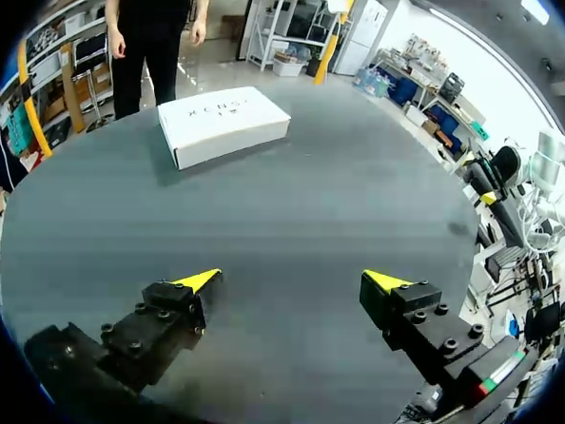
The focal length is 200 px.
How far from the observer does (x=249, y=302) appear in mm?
188

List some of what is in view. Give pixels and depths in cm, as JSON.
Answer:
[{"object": "box", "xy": [225, 125], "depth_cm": 26.4}]

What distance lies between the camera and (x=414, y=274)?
24.7 centimetres

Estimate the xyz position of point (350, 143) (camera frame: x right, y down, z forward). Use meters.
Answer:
(0.143, -0.146, 0.391)

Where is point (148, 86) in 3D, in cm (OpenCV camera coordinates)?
(-170.1, -152.7, 171.9)

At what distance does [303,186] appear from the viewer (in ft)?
0.951

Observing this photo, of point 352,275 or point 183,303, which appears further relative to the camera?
point 352,275

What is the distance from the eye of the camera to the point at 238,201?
0.823 feet

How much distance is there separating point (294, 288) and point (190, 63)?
3.527 m

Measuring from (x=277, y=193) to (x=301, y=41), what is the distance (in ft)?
10.529

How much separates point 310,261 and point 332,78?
3.743 metres

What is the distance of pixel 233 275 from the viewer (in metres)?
0.200

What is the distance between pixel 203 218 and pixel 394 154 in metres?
0.440

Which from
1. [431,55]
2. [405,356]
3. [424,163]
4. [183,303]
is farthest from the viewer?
[431,55]

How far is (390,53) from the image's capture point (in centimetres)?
285.0

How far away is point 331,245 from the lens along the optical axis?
0.246m

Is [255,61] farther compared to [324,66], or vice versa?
[255,61]

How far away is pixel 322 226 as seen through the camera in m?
0.258
